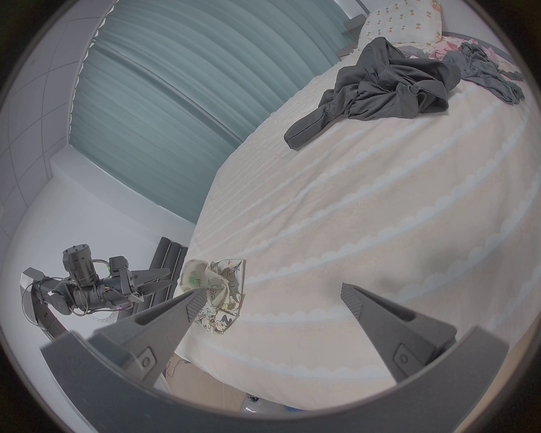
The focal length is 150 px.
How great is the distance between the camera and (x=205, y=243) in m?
0.61

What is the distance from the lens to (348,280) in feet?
0.53

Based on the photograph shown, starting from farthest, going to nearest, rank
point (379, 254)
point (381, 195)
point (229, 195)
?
1. point (229, 195)
2. point (381, 195)
3. point (379, 254)

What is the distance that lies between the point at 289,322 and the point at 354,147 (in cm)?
34.0

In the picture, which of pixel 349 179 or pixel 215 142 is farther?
pixel 215 142

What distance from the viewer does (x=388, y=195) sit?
17.1 centimetres

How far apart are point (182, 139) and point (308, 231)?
5.841 ft

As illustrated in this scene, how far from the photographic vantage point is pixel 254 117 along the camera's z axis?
1262 mm

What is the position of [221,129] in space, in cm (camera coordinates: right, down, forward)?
(-51.6, -91.2, 133.5)

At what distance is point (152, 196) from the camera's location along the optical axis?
71.80 inches

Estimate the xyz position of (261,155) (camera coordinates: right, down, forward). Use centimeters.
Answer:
(-4.2, -28.5, 64.6)

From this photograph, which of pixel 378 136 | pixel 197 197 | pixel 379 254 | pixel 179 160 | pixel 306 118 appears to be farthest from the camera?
pixel 197 197

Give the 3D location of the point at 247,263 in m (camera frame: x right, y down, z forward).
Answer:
(-0.053, 0.109, 0.329)

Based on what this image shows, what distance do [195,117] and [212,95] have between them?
0.971 feet

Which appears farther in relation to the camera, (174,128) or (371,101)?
(174,128)

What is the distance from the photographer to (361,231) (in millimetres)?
180

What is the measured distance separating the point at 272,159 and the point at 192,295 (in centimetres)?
51.6

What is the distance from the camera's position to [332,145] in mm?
310

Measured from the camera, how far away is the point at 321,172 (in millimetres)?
293

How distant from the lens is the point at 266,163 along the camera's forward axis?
21.59 inches

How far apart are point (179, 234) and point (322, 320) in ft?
8.15

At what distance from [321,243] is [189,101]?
169.5 cm

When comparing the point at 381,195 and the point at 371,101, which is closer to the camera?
the point at 381,195
